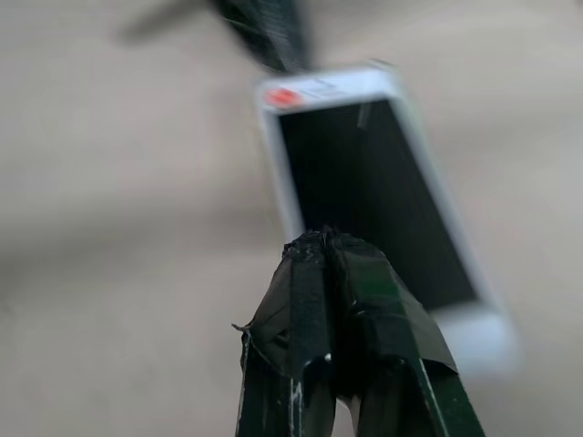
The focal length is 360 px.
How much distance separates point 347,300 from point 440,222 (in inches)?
3.01

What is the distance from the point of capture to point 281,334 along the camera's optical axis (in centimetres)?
6.0

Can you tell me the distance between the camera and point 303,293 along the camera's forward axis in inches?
2.60

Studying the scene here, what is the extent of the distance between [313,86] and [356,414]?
125mm

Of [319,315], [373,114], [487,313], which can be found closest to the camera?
[319,315]

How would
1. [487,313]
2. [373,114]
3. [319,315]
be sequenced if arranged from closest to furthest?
1. [319,315]
2. [487,313]
3. [373,114]

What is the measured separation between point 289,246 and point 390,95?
9.6 centimetres

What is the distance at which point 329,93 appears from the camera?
14.9 centimetres

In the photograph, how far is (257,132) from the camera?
0.14 metres

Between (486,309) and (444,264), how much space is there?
1.9 cm

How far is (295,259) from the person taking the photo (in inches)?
3.01

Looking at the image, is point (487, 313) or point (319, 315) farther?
point (487, 313)

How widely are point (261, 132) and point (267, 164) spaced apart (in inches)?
0.56

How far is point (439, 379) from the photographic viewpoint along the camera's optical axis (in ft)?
0.18

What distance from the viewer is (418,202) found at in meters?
0.13

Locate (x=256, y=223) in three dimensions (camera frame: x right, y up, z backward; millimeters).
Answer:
(-11, -2, -128)

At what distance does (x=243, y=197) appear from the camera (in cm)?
13.2

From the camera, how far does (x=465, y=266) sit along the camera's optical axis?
0.12 meters

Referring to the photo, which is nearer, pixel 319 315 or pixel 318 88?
pixel 319 315

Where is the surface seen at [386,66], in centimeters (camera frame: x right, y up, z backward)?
(4.3, 6.6, -15.7)

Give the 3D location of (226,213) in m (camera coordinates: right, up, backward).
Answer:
(-0.022, 0.001, -0.129)

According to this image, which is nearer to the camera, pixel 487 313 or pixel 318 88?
pixel 487 313
